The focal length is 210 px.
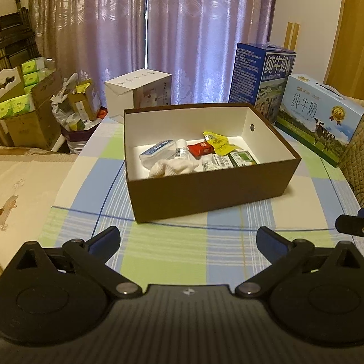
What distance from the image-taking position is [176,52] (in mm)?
1273

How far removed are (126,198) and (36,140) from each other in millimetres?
919

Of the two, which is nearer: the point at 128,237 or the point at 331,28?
the point at 128,237

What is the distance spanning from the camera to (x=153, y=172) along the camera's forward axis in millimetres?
429

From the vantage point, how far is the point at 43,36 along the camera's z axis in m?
1.130

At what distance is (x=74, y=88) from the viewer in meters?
0.983

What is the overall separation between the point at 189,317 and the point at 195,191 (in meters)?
0.315

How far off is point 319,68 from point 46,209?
1.203 meters

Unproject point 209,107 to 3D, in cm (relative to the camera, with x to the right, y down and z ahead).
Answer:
(7.3, -19.4, 51.8)

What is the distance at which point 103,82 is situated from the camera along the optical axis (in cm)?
144.4

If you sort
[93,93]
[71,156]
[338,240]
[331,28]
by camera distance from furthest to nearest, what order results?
[93,93] > [71,156] > [331,28] > [338,240]

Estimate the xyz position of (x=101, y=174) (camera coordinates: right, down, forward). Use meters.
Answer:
(-0.196, -0.019, 0.482)

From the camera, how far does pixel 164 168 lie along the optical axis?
0.431 metres

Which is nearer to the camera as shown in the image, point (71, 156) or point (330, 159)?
point (330, 159)

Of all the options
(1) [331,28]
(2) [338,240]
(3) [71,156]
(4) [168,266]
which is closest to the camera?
(4) [168,266]

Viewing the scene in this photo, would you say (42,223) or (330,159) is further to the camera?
(42,223)

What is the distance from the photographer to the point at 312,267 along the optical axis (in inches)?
3.07

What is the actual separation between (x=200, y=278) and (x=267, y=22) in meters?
1.481

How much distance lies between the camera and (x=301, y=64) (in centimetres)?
72.3

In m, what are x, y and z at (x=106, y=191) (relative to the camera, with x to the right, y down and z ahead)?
(-0.168, 0.022, 0.446)

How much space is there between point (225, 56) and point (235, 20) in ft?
0.922

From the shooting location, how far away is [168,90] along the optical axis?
0.661 m

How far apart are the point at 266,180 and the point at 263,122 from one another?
178mm
